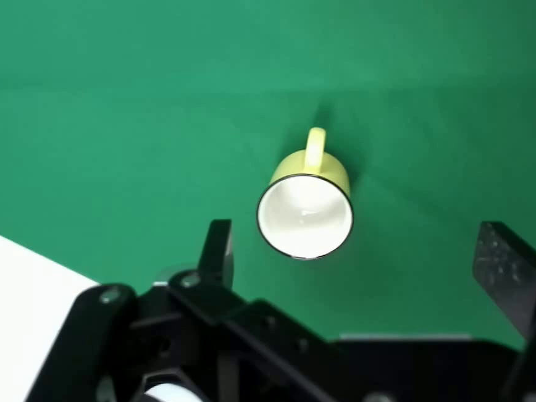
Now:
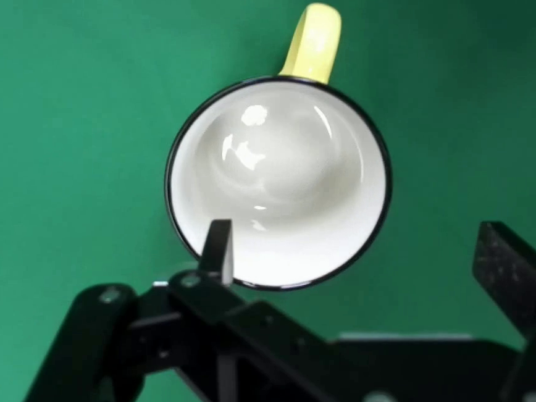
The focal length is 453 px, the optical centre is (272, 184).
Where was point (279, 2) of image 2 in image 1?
[301, 112]
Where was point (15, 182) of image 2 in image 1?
[186, 208]
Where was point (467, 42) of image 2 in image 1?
[404, 118]
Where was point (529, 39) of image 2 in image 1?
[439, 112]
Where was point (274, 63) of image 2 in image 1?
[303, 140]
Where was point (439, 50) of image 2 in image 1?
[389, 123]
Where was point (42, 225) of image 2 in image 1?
[200, 227]
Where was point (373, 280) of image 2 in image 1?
[375, 242]
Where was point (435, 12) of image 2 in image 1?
[383, 105]
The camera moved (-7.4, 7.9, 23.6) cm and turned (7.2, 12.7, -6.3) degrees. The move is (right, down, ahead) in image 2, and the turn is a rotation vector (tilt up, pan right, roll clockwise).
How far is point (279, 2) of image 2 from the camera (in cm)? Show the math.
Same point in image 1: (301, 112)
Lens distortion: small
Corrected for the turn = (301, 112) rotated by (-7.2, -12.7, 6.3) degrees = (205, 167)
Shift in y = 167 - 2 = 165 px
Pixels from centre = 167 - 184 = -17 px
Depth = (focal length · move down - pixels from centre · move ahead) / shift = (453 · 7.9 - (-17) · 23.6) / 165 = (3578.7 - (-401.2)) / 165 = 3979.9 / 165 = 24.1 cm
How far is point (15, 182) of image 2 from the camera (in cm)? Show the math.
Same point in image 1: (186, 208)
Lens distortion: small
Corrected for the turn = (186, 208) rotated by (-7.2, -12.7, 6.3) degrees = (68, 253)
Shift in y = 253 - 182 = 71 px
Pixels from centre = 253 - 184 = 69 px
Depth = (focal length · move down - pixels from centre · move ahead) / shift = (453 · 7.9 - 69 · 23.6) / 71 = (3578.7 - 1628.4) / 71 = 1950.3 / 71 = 27.5 cm
